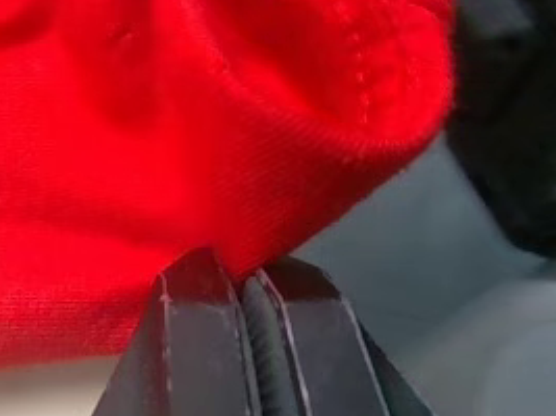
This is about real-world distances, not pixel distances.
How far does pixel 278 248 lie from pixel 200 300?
0.013 metres

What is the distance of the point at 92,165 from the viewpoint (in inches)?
4.07

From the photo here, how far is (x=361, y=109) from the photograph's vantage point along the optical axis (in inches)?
3.53

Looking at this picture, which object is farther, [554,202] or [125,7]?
[554,202]

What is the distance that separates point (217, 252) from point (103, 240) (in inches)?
0.73

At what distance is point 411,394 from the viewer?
72 mm

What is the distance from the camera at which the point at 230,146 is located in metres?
0.082

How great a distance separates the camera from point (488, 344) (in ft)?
0.915

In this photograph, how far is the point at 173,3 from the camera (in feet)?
0.310

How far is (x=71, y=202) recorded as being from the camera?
4.00 inches

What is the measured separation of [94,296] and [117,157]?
0.019 meters

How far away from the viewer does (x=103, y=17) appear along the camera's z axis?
109 millimetres

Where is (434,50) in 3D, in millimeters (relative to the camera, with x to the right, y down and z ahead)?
(16, -16, 88)

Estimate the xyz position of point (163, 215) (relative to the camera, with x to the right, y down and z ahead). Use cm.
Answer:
(-1.4, 0.1, 9.6)

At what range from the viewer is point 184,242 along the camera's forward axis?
93mm

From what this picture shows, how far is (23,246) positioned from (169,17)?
0.034 m

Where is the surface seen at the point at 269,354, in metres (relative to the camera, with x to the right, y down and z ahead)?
(-0.001, 0.013, 0.074)

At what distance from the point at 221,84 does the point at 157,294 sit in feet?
0.074
